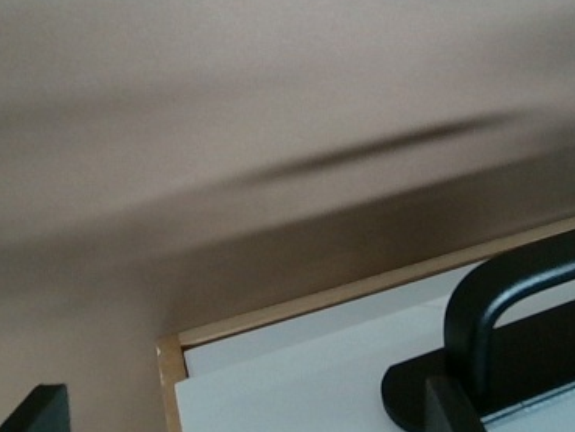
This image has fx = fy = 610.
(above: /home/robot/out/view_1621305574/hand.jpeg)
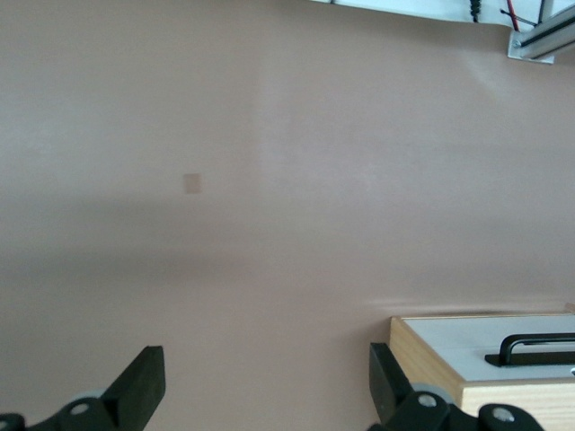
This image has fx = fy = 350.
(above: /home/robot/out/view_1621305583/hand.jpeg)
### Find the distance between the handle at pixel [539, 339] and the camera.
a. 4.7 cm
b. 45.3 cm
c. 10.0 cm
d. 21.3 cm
b. 45.3 cm

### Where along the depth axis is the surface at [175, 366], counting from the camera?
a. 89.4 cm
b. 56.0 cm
b. 56.0 cm

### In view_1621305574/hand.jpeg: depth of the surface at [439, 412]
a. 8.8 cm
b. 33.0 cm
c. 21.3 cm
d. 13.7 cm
d. 13.7 cm

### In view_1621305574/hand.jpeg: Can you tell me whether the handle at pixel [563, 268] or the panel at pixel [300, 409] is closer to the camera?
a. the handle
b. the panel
a. the handle

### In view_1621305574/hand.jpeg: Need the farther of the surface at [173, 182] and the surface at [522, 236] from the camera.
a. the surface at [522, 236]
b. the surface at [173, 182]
a. the surface at [522, 236]

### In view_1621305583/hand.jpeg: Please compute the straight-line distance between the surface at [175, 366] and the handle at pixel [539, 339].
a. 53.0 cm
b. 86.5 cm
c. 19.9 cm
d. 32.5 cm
a. 53.0 cm

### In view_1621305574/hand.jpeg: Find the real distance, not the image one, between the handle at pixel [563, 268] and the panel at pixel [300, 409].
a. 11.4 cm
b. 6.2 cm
a. 11.4 cm

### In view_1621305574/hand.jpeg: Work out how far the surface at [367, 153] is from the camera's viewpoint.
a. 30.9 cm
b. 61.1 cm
a. 30.9 cm

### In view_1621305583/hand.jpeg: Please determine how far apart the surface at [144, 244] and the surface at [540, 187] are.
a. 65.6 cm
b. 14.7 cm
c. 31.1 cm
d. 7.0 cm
a. 65.6 cm

